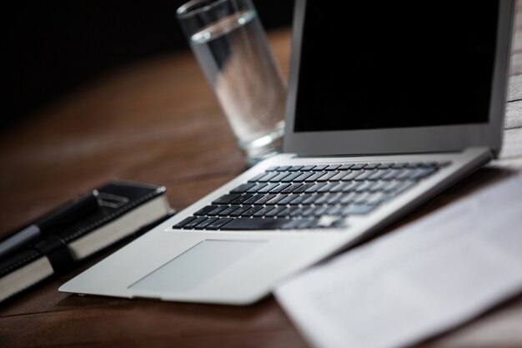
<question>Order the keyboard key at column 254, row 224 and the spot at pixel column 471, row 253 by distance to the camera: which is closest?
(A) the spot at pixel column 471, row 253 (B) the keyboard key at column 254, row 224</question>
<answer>(A) the spot at pixel column 471, row 253</answer>
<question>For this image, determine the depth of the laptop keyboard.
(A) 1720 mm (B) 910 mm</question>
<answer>(B) 910 mm</answer>
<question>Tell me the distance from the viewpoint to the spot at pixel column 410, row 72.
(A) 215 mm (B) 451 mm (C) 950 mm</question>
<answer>(C) 950 mm</answer>
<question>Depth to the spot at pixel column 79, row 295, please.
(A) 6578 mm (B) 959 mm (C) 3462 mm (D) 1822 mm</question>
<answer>(B) 959 mm</answer>
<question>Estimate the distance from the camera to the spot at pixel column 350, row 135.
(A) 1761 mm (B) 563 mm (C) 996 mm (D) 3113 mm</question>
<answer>(C) 996 mm</answer>
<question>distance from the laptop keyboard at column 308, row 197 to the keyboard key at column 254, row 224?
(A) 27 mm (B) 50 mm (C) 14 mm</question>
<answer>(B) 50 mm</answer>
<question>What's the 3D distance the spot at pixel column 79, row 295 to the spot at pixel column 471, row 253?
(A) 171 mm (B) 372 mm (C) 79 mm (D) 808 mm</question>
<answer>(B) 372 mm</answer>
